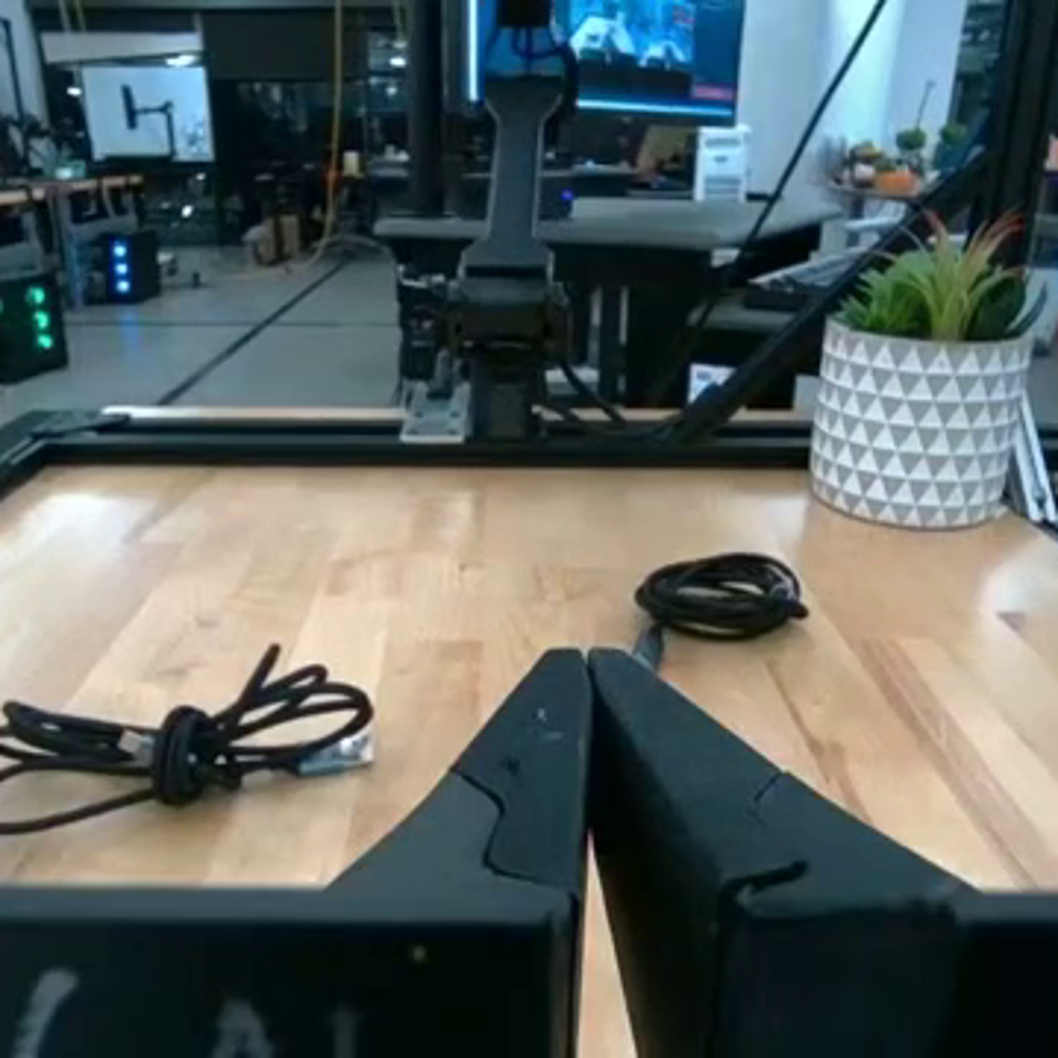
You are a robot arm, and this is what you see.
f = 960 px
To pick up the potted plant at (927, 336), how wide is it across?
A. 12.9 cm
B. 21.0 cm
A. 12.9 cm
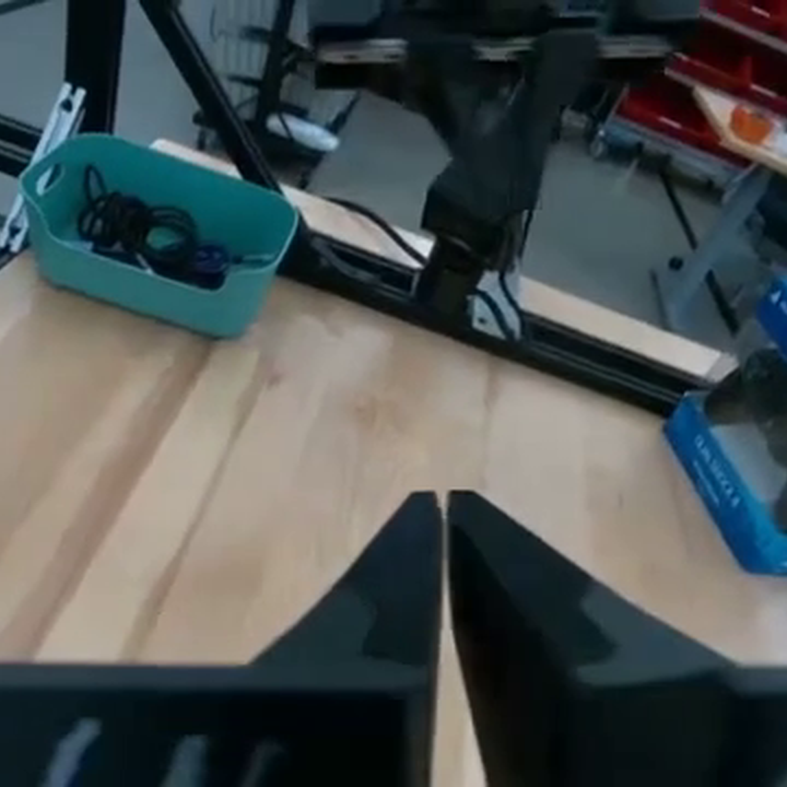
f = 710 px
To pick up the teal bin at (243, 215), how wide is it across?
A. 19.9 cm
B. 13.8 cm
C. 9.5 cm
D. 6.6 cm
A. 19.9 cm
